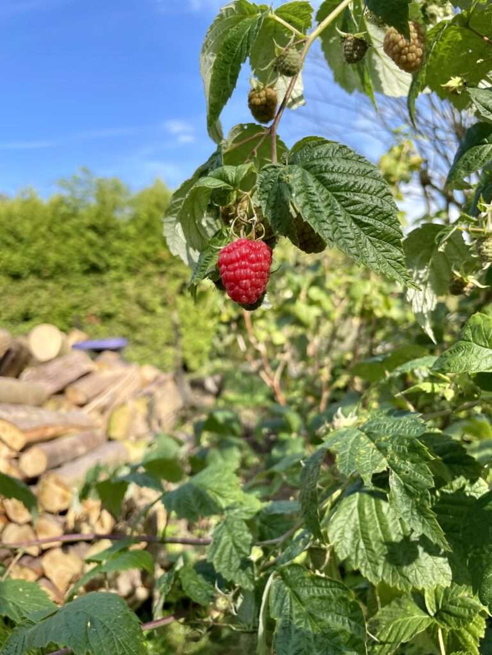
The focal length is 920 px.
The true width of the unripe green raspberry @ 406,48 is 1.7 centimetres.
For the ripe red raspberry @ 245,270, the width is 1.8 centimetres.
